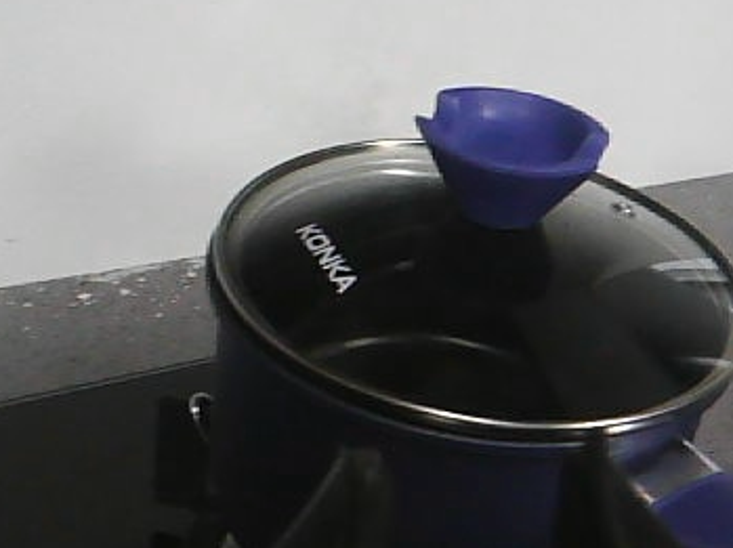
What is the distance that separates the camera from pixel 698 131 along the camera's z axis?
753mm

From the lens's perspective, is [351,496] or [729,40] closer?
[351,496]

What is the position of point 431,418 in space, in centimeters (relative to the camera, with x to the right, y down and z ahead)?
(1.6, 3.5, 25.4)

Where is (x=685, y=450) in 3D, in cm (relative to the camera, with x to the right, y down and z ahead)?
(8.7, 4.8, 27.6)

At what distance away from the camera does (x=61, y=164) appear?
53.5 centimetres

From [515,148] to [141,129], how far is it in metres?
0.283

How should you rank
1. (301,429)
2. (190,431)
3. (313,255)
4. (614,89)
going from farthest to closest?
(614,89)
(190,431)
(313,255)
(301,429)

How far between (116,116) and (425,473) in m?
0.332

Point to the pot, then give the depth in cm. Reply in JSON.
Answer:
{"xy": [280, 397], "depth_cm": 28.3}

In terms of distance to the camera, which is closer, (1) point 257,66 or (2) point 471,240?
(2) point 471,240

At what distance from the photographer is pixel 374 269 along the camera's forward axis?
299 mm

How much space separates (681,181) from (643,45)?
12.7 centimetres

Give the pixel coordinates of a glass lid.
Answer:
(482, 286)

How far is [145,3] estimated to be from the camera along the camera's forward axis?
51.2 cm

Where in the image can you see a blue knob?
(511,148)

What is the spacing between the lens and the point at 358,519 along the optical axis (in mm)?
90

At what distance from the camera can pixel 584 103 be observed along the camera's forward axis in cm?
68.6

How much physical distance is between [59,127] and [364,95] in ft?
0.557

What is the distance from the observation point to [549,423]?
0.831 ft

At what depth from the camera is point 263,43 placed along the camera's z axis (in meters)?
0.553
